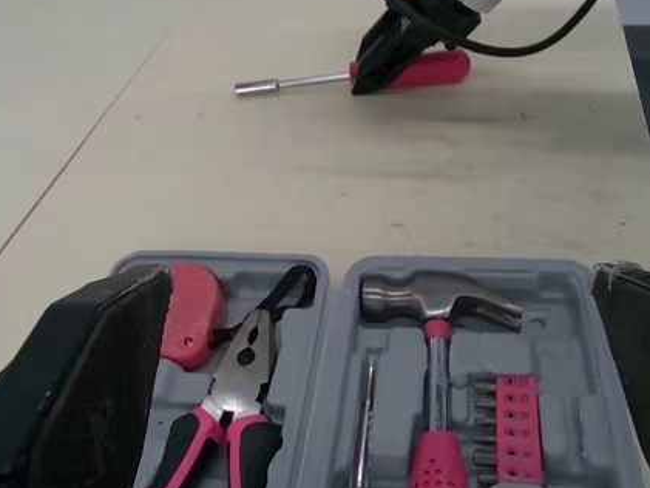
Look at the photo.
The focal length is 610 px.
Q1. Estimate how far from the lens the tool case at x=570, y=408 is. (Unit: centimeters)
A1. About 24.3 centimeters.

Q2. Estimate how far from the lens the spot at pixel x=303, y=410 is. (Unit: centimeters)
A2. About 25.3 centimeters.

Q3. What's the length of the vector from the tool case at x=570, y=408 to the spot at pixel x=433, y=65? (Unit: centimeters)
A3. About 26.7 centimeters.

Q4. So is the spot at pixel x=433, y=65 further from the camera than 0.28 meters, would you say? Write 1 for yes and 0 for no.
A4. 1

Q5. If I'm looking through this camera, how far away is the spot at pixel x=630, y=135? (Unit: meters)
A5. About 0.375 meters.

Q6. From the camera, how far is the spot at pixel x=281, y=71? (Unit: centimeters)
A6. About 48.4 centimeters.

